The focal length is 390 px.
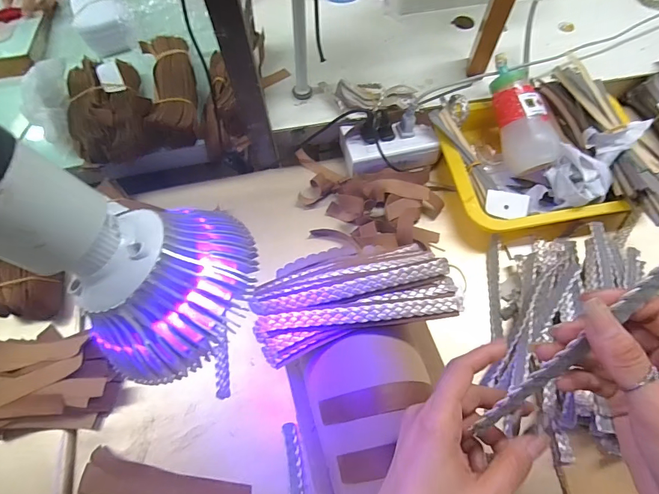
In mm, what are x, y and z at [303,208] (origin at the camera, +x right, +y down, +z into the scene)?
(-32, -50, 503)

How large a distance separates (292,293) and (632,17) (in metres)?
0.705

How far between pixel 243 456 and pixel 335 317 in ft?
0.618

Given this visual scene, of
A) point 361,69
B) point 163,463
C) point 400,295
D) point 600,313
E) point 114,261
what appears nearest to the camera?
point 114,261

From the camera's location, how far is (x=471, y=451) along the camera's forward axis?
0.867 feet

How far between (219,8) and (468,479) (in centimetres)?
40.6

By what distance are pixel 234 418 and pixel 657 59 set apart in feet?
2.465

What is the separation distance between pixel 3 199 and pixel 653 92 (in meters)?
0.720

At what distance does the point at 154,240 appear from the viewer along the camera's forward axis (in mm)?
164

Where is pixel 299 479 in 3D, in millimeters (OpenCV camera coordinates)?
(-28, 219, 365)

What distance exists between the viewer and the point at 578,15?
610 mm

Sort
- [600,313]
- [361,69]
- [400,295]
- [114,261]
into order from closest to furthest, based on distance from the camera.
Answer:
[114,261] < [600,313] < [400,295] < [361,69]

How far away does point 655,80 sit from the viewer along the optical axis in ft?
1.743

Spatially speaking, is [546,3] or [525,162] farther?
[546,3]

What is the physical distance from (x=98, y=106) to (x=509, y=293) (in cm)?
54.6

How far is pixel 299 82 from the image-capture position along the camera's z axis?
532mm

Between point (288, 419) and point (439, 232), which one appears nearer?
point (288, 419)

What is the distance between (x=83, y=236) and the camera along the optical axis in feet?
0.467

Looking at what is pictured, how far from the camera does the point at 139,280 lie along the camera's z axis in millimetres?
159

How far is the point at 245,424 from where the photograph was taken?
1.295ft

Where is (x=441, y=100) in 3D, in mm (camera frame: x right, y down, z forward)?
(147, -193, 505)

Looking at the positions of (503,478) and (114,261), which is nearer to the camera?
(114,261)

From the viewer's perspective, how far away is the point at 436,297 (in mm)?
330
